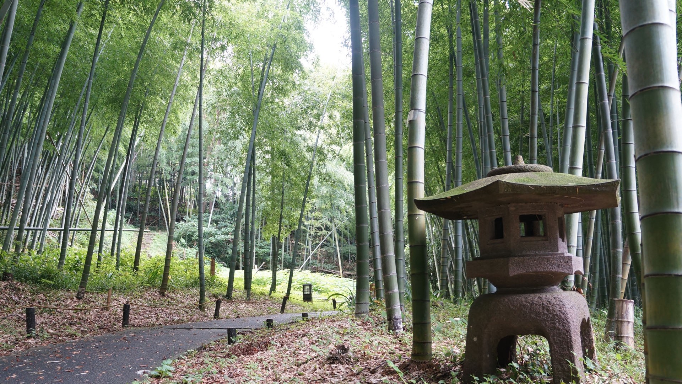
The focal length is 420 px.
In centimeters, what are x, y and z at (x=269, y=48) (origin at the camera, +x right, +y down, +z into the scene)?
(-168, -336, 975)

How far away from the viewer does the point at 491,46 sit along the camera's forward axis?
4.56 metres

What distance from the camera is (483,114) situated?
433cm

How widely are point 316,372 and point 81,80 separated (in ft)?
24.7

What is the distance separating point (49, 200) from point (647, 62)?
11126mm

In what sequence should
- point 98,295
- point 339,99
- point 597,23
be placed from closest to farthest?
point 597,23 → point 98,295 → point 339,99

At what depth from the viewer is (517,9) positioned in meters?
3.65

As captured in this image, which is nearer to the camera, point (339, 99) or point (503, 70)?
point (503, 70)

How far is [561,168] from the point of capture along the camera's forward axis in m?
3.15

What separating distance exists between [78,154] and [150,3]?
282 centimetres

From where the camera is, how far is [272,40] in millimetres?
9555

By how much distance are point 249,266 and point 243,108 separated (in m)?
4.16

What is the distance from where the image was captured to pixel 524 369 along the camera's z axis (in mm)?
2342

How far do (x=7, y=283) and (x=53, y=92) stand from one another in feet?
9.95

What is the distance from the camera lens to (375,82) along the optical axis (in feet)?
12.8

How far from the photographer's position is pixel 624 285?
3680mm

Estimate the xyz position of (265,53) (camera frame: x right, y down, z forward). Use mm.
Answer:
(-1779, -3237, 9773)

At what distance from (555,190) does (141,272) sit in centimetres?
996

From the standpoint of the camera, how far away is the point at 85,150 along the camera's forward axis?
11.8 m

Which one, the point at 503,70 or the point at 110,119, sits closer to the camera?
the point at 503,70

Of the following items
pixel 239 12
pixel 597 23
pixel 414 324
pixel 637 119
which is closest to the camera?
pixel 637 119

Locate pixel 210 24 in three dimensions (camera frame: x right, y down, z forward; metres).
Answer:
(-2.61, -3.34, 8.31)

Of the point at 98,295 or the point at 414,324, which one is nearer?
the point at 414,324
